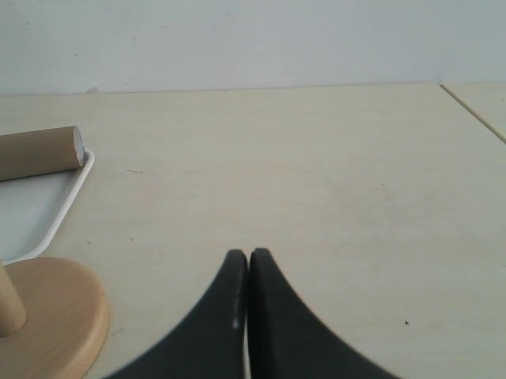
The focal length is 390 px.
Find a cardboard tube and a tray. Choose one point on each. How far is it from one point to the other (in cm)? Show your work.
Cardboard tube: at (50, 150), depth ≈ 43.7 cm
Tray: at (35, 203), depth ≈ 41.6 cm
Gap across the image ≈ 5.7 cm
Depth gap = 43.7 − 41.6 = 2.1 cm
Total distance = √(gap across the image² + depth gap²) = √(5.7² + 2.1²) = 6.1 cm
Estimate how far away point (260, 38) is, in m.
0.608
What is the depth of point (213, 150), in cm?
50.0
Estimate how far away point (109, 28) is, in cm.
59.0
